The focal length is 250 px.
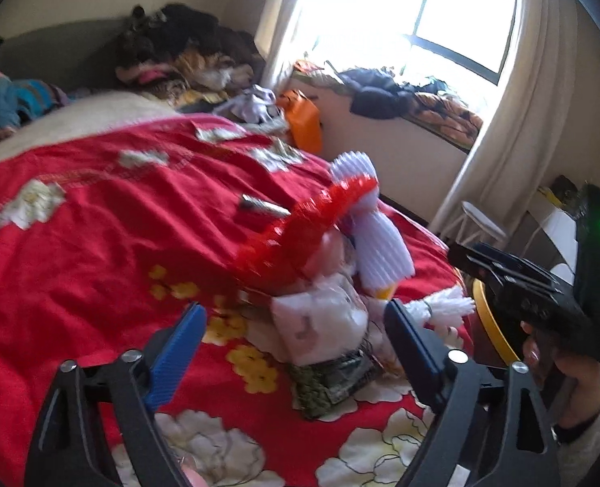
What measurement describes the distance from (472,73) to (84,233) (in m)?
2.500

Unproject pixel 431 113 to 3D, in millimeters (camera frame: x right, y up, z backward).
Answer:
(808, 786, -1210)

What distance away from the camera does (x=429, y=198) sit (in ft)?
4.782

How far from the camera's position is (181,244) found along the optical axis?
0.716 feet

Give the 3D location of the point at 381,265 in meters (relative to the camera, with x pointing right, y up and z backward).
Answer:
(0.080, -0.021, -0.235)

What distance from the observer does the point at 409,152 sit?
4.639 feet

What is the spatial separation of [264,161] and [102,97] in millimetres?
1267

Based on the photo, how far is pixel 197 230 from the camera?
0.249 m

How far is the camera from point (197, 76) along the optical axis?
1239 millimetres

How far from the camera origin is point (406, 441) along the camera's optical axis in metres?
0.149

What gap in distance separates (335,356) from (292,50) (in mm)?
2002

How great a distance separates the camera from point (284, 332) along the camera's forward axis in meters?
0.150

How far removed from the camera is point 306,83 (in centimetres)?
157.3

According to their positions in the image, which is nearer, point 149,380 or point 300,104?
point 149,380

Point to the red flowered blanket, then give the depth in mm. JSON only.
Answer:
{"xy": [89, 235], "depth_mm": 211}

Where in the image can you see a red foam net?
(311,227)

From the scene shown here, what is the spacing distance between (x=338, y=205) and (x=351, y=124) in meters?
1.585

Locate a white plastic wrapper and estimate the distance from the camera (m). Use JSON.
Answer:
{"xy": [319, 327], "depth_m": 0.142}

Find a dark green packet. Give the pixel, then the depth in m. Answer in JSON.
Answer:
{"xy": [333, 379], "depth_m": 0.164}

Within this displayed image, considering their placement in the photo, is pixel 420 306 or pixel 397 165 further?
pixel 397 165

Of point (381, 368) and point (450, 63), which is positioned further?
point (450, 63)
